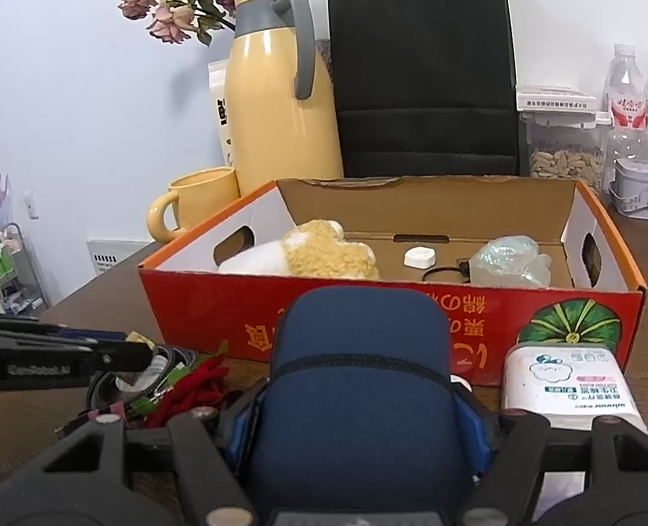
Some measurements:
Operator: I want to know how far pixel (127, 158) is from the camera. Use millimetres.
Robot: Approx. 1022 millimetres.
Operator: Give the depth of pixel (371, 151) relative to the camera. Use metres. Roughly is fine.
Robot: Approx. 0.61 metres.
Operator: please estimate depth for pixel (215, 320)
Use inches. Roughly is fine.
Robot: Approx. 11 inches.
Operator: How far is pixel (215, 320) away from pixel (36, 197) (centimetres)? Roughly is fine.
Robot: Approx. 147 centimetres.
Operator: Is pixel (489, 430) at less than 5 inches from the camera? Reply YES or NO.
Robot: YES.
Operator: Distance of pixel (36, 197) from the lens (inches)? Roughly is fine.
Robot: Approx. 53 inches.
